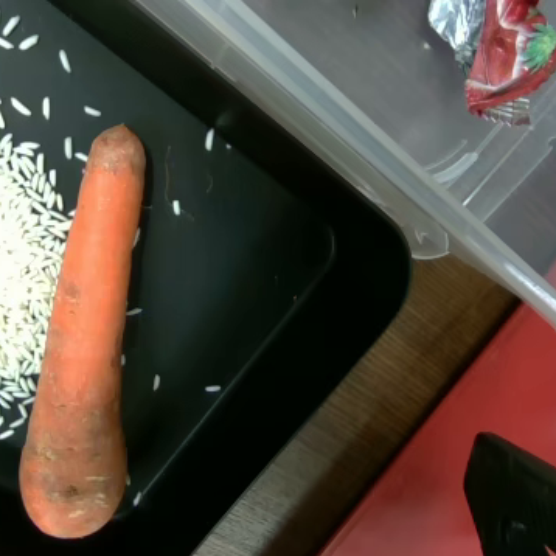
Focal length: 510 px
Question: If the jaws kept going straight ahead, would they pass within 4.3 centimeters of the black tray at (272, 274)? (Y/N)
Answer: Y

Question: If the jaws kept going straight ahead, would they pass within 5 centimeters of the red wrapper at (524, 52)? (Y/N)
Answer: N

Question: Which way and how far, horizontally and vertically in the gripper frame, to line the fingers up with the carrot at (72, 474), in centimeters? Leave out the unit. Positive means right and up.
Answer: (-5.2, -6.2)

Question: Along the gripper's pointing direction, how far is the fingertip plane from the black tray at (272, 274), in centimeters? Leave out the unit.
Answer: 10.7

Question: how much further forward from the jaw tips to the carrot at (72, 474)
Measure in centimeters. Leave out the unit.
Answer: 5.3

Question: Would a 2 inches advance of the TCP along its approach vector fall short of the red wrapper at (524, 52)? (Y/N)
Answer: Y

